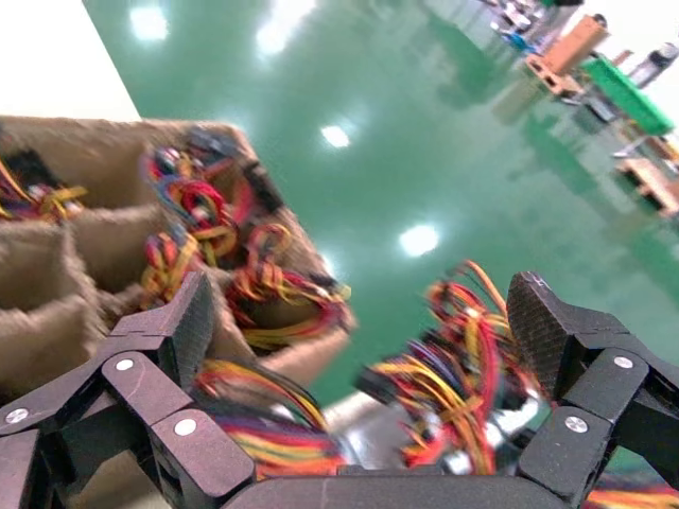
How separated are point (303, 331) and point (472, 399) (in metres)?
0.153

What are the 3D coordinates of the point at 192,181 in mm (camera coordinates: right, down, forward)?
(-123, -61, 385)

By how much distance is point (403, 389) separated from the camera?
35.5 cm

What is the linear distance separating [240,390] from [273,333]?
0.280ft

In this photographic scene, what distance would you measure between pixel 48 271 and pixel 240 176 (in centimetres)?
19.7

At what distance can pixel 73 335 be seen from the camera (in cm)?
34.1

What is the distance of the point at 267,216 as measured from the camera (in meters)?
0.456

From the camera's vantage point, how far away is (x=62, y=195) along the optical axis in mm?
344

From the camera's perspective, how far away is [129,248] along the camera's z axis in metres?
0.416

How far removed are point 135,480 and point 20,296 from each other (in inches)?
6.96

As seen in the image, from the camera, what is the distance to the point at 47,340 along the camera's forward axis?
1.065 feet

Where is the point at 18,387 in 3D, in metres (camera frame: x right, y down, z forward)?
(-0.250, 0.104, 0.350)

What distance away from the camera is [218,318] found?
14.97 inches

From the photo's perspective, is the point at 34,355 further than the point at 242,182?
No

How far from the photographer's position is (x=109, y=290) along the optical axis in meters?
0.445

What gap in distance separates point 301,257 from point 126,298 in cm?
16.5

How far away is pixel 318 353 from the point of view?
39.0 cm

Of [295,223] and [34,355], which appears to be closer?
[34,355]

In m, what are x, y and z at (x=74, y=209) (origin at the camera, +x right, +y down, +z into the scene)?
(-0.207, -0.035, 0.355)

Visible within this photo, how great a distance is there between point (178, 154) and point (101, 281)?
141 millimetres
